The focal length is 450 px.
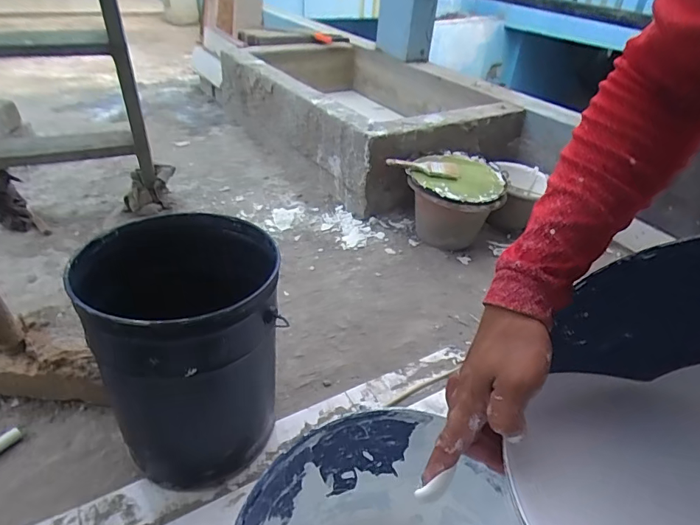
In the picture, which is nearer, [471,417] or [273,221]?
[471,417]

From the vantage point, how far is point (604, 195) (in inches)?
13.43

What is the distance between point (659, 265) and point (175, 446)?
0.662 meters

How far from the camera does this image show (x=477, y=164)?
1.397 metres

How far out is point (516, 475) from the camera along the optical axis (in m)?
0.338

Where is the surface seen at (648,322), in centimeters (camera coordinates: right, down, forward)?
(28.3, 5.7, 42.7)

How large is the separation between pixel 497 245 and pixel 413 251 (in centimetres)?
27.2

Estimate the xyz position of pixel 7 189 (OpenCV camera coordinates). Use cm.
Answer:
(-93.7, -19.8, 123.2)

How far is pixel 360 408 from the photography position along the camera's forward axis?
0.909 m

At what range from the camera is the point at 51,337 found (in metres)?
0.815

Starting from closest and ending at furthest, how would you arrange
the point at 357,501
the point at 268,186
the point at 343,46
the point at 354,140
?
1. the point at 357,501
2. the point at 354,140
3. the point at 268,186
4. the point at 343,46

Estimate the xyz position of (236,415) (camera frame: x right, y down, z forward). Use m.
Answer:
(-0.175, 0.236, 0.697)

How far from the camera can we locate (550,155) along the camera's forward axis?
1545 millimetres

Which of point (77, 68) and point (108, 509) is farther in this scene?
point (77, 68)

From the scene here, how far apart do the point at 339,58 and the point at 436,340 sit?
1811mm

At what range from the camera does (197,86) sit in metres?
2.291

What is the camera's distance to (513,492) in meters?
0.328

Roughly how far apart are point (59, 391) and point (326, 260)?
2.256 ft

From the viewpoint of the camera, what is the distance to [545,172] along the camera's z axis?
1.540 m

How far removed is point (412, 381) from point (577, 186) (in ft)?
2.290

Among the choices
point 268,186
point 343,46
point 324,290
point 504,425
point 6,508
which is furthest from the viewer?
point 343,46

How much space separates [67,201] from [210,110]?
0.852 m
